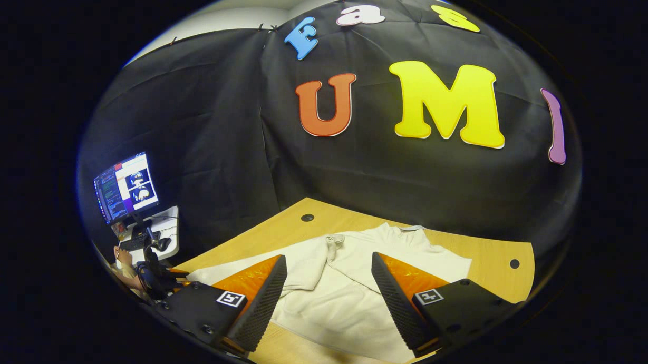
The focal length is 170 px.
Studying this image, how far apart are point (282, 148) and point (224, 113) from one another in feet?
1.42

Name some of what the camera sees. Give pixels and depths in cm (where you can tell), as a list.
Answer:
- table [486, 253]
- sweatshirt [349, 296]: 30.3 cm
- lit monitor [126, 189]

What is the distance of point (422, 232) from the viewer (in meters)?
0.49

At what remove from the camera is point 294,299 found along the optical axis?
1.015 ft

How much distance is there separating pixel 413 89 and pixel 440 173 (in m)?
0.33

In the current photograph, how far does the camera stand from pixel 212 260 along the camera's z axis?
45.7cm

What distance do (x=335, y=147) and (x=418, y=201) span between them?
0.41 m

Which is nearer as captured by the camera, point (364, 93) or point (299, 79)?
point (364, 93)

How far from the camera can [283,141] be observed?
87.9cm

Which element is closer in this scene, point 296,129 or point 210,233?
point 296,129

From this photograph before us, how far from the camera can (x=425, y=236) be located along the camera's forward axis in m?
0.46

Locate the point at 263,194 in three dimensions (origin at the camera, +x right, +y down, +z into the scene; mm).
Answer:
(-375, 88, 999)

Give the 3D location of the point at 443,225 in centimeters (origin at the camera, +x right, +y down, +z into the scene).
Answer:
(43.6, 18.1, 49.2)

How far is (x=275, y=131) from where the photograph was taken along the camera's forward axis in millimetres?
878

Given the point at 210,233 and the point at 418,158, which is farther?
the point at 210,233

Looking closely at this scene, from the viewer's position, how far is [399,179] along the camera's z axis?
55.9 cm

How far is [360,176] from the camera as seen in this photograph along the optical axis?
2.157ft

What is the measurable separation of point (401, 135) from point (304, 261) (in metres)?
0.54
